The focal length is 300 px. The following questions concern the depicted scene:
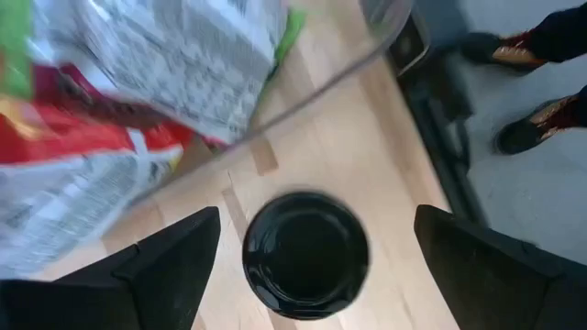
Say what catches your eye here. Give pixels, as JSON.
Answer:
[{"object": "black-lidded glass spice jar", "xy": [305, 255]}]

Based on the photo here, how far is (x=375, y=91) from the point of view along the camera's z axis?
209 mm

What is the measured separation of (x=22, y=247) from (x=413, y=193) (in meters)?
0.207

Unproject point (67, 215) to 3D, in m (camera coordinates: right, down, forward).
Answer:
(-0.085, 0.018, 0.109)

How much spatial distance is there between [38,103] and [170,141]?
52 mm

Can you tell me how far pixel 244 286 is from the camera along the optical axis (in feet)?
0.668

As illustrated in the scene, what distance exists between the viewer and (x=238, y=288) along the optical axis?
0.204 metres

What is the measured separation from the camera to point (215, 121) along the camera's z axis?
162mm

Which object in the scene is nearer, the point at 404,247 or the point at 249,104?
the point at 249,104

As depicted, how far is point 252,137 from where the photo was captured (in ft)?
0.682

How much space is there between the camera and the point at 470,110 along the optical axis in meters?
0.171

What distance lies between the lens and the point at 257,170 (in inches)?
8.15

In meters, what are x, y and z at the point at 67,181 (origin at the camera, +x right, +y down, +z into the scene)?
(-0.079, 0.004, 0.102)

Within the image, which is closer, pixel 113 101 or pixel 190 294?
pixel 190 294

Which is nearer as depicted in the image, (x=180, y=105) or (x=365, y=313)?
(x=180, y=105)

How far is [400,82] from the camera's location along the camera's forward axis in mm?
209

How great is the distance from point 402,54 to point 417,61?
0.57 inches

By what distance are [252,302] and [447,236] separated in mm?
155
